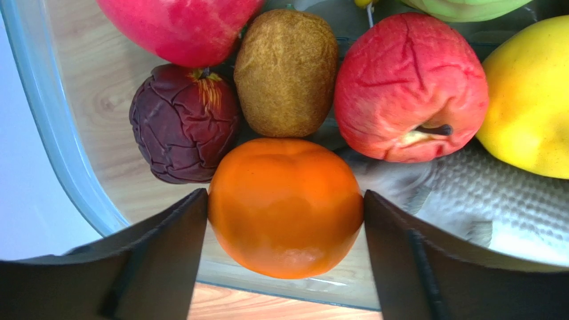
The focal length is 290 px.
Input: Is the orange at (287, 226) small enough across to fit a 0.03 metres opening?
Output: nope
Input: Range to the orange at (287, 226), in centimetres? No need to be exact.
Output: 12 centimetres from the camera.
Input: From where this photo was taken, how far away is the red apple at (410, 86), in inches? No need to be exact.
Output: Around 4 inches.
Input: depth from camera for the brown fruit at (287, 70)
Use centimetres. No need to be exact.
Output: 14 centimetres.
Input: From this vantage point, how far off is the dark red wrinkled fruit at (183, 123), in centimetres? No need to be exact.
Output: That's 15 centimetres.
